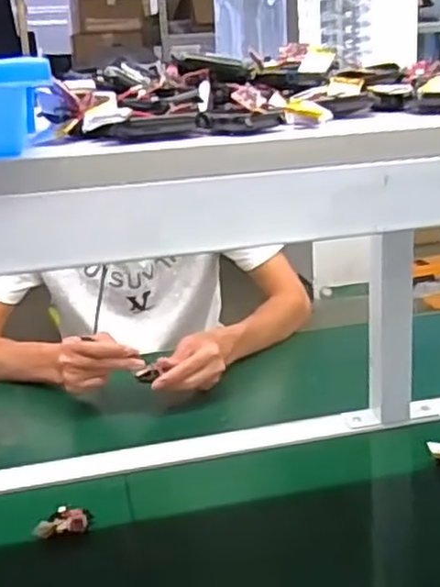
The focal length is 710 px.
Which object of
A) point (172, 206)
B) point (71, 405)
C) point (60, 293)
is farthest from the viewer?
point (60, 293)

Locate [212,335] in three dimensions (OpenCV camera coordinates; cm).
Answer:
(-1.1, 5.7, 99.3)

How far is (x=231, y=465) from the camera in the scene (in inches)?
33.59

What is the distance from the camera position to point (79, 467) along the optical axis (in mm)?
844

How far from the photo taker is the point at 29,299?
1197 mm

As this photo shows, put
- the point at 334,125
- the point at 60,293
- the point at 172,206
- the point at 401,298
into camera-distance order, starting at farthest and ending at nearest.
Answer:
the point at 60,293 > the point at 401,298 > the point at 334,125 > the point at 172,206

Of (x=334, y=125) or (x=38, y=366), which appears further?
(x=38, y=366)

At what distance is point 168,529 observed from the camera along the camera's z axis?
0.735 metres

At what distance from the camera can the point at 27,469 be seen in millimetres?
846

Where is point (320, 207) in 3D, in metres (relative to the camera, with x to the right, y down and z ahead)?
(0.052, -0.045, 0.370)

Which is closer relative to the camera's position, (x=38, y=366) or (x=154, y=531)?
(x=154, y=531)

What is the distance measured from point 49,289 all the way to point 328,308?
1693mm

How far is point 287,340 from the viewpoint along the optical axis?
1.153 metres

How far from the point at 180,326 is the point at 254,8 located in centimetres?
71.8

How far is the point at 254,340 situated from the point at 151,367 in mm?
200

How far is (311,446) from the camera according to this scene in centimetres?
89.7

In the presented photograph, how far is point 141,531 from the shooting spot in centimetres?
72.9

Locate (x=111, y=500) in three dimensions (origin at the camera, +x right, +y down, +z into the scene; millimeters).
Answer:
(-115, 219, 773)

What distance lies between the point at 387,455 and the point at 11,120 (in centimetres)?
71.8

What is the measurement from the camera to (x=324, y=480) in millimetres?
872

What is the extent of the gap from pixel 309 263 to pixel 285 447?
198.5cm

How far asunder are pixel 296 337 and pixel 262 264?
0.130 m

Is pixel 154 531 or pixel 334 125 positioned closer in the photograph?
pixel 334 125
